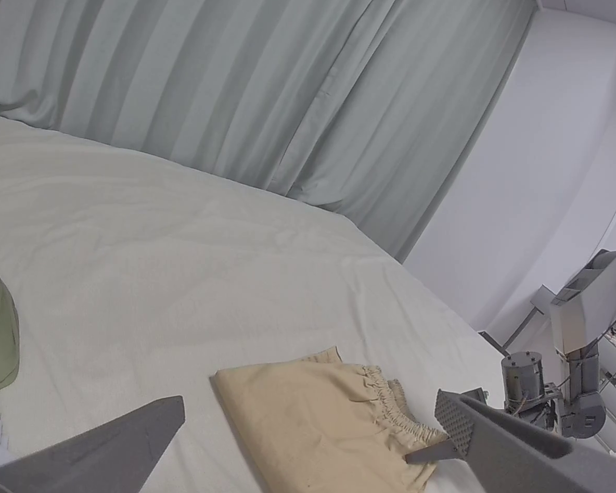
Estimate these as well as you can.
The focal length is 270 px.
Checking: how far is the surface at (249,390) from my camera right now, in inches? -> 11.2 inches, roughly.
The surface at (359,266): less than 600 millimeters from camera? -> No.
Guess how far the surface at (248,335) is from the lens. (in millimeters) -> Maybe 397 millimeters.
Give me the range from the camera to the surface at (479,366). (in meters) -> Maybe 0.688 meters.
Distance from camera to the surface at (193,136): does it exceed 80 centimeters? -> Yes.
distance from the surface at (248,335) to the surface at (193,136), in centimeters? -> My estimate is 98.4 centimeters.
